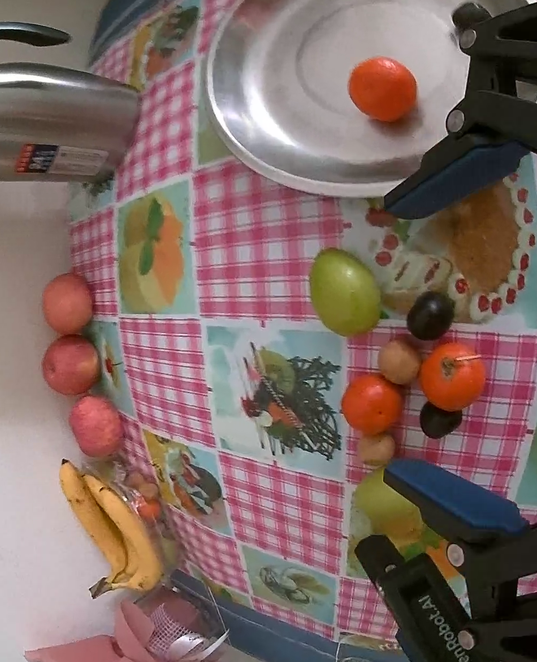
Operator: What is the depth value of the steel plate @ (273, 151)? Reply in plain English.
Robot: The camera is 7.3 in from the steel plate @ (273, 151).
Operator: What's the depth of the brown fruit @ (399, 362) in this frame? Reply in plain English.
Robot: Around 6.7 in.
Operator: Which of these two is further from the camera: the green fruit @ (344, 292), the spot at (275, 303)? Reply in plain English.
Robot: The spot at (275, 303) is further.
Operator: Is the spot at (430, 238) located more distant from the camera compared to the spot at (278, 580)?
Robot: Nope
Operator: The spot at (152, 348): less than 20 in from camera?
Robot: Yep
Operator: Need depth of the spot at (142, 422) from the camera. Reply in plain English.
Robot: Roughly 13.8 in from the viewpoint.
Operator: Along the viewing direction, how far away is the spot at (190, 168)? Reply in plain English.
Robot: 9.7 in, roughly.
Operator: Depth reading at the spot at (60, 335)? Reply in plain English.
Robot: Depth: 14.9 in.
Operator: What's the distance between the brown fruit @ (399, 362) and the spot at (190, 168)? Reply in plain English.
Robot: Around 8.6 in, point to point.
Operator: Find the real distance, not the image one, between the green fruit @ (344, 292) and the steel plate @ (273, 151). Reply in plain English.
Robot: Close to 4.0 in.
